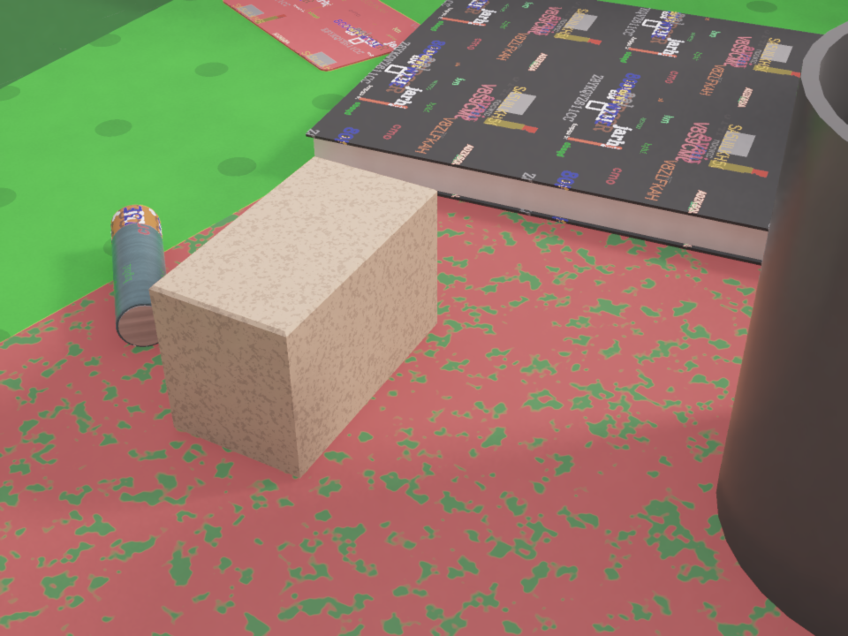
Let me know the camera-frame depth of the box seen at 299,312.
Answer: The box seen at 299,312 has a depth from the camera of 0.248m.
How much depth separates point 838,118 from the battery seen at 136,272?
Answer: The battery seen at 136,272 is farther from the camera than point 838,118 by 0.120m.
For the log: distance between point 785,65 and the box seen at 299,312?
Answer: Point 785,65 and the box seen at 299,312 sit about 0.241m from each other.
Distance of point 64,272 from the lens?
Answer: Measured from the camera, point 64,272 is 0.336m away.
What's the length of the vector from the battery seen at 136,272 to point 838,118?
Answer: A string stretched from the battery seen at 136,272 to point 838,118 would measure 0.188m.
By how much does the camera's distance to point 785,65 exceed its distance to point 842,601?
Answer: From the viewpoint, point 785,65 is farther than point 842,601 by approximately 0.189m.
